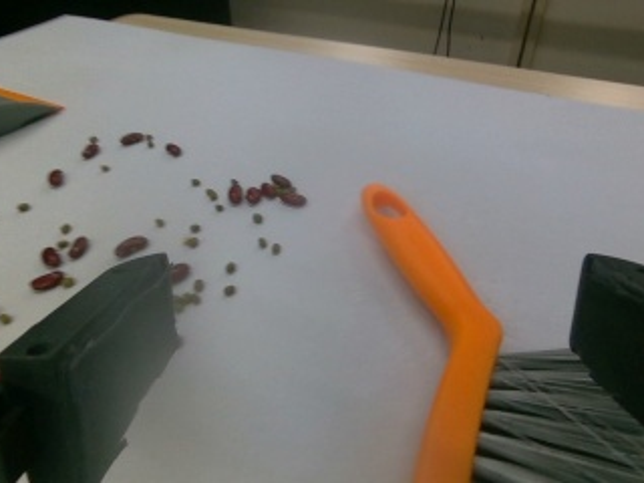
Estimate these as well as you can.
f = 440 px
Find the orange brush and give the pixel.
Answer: (471,337)
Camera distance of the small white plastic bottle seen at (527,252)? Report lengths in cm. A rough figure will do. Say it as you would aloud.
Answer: not found
